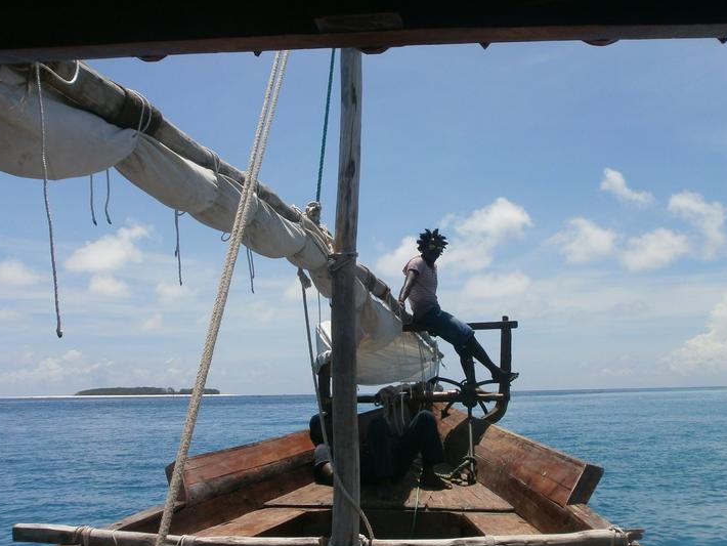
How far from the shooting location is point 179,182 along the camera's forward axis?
3.46m

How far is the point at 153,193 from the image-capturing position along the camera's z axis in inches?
136

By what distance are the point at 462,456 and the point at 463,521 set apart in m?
2.97

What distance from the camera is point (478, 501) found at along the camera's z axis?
19.4ft

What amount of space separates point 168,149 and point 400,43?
87.6 inches

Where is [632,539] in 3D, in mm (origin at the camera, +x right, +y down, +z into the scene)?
(1464, 1450, 3476)

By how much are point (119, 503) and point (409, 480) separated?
46.5ft

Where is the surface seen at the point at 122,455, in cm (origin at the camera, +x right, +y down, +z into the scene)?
(-1196, 905, 3222)

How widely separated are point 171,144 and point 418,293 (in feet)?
16.4

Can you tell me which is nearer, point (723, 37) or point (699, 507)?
point (723, 37)

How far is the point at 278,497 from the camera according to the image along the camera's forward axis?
615cm

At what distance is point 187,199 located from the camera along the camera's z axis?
11.7 feet

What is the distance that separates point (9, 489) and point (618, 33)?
82.5 ft

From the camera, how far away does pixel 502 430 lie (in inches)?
304

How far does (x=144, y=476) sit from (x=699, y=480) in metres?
18.6

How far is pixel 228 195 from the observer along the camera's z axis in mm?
3774

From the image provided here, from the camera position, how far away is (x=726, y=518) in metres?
13.9

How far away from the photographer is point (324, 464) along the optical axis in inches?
240

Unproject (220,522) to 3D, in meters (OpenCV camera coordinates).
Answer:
(-1.14, 2.00, 5.18)

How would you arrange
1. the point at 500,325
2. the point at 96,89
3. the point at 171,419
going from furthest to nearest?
the point at 171,419 > the point at 500,325 > the point at 96,89

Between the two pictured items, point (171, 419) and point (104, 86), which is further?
point (171, 419)

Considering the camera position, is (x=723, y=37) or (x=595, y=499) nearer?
(x=723, y=37)

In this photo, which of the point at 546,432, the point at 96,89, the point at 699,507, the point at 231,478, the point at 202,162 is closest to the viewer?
the point at 96,89
